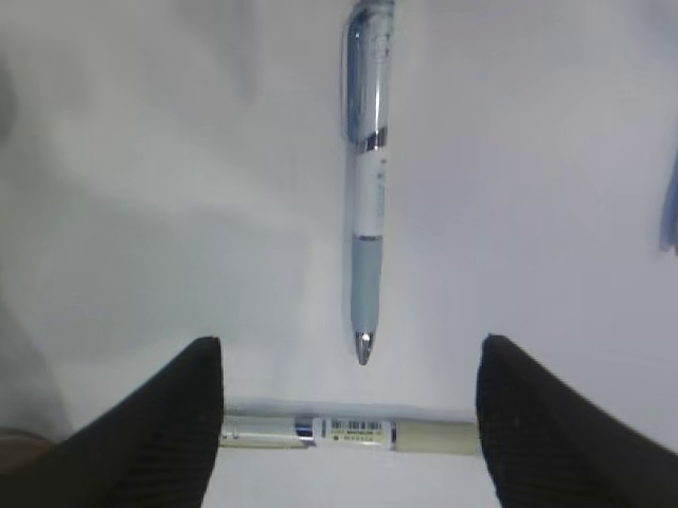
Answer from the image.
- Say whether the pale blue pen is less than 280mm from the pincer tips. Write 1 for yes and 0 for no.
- 1
